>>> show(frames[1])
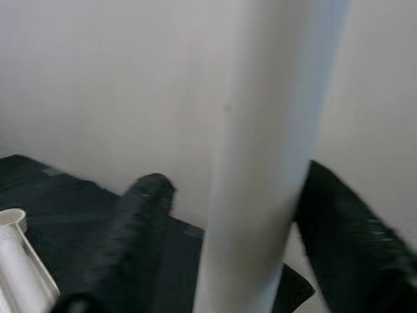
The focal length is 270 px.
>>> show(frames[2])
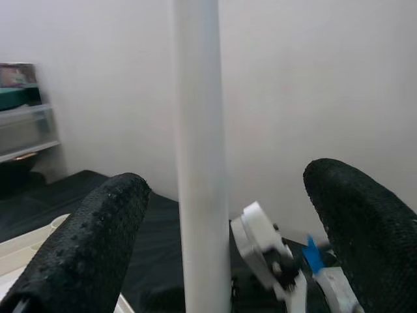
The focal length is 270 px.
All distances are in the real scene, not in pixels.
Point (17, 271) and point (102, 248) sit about 20.3in from each other.
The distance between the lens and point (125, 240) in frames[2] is 3.0in.
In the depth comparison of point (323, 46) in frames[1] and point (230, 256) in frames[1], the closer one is point (323, 46) in frames[1].
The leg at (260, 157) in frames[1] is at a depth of 2.8in.
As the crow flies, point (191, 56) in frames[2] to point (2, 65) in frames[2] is 42.6in.
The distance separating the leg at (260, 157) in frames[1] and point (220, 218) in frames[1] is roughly 1.0in.
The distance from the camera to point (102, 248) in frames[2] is 2.5in.
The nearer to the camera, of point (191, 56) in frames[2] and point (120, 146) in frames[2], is point (191, 56) in frames[2].
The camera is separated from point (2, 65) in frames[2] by 35.8in.
